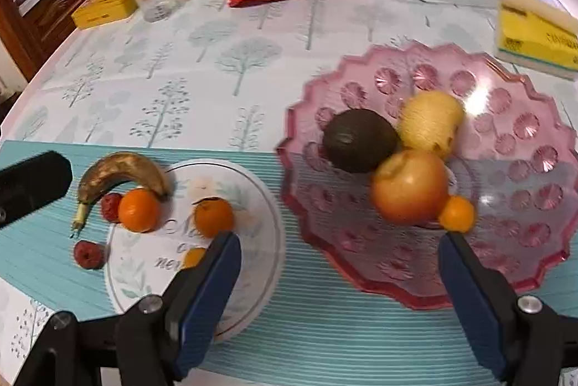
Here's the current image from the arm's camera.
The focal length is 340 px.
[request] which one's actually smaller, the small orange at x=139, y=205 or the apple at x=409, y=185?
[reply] The small orange
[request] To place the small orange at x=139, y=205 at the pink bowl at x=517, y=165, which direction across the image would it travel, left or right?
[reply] Right
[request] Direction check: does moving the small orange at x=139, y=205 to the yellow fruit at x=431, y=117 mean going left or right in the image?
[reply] Right
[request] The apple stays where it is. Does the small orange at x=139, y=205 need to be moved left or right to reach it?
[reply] Right
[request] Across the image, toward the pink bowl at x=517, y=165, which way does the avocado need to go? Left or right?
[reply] Right
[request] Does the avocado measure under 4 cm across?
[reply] No
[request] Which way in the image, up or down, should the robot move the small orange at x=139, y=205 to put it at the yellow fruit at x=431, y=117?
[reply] Up
